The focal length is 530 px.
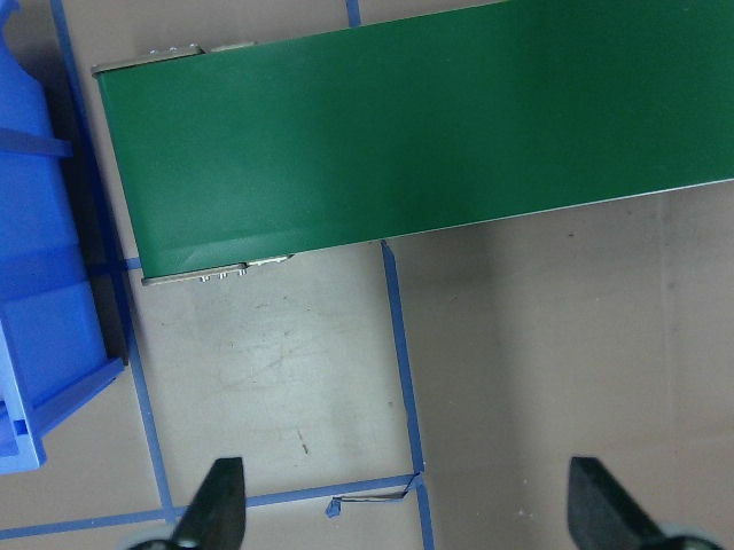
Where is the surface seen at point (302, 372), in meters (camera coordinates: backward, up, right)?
(-0.481, -0.087, -0.061)

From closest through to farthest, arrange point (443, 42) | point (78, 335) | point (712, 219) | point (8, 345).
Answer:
1. point (8, 345)
2. point (443, 42)
3. point (78, 335)
4. point (712, 219)

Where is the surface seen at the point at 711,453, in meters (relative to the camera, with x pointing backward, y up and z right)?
(-0.496, -0.165, 0.320)

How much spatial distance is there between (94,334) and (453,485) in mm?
350

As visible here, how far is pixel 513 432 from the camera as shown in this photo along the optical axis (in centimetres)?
49.2

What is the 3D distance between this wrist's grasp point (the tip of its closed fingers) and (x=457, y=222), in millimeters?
255

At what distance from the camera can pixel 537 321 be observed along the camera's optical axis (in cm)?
47.5

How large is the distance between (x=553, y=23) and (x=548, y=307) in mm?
231

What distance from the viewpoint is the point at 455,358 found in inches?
18.91

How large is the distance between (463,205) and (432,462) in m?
0.249

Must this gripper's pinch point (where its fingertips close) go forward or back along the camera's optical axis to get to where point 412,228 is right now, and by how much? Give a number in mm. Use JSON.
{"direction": "forward", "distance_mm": 231}

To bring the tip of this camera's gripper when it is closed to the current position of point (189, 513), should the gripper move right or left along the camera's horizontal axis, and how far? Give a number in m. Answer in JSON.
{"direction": "left", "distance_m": 0.052}

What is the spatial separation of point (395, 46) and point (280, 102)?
9.0 cm

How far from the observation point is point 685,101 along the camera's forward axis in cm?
38.1

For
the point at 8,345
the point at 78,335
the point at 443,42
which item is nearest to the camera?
the point at 8,345

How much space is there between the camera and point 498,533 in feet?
1.663

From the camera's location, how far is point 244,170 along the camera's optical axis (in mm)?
387

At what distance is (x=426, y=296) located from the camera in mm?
471

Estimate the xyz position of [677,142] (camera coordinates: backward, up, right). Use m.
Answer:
(-0.384, 0.098, 0.222)

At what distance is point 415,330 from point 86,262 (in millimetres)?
295

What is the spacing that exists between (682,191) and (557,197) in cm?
15.2

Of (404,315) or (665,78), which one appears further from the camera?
(404,315)

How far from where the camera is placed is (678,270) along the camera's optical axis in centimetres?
47.0

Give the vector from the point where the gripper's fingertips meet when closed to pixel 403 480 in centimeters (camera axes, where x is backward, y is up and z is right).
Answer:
(-33.7, -13.3, 1.9)

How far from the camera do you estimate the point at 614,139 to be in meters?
0.384

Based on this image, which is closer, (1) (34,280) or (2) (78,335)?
(1) (34,280)

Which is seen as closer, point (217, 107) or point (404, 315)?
point (217, 107)
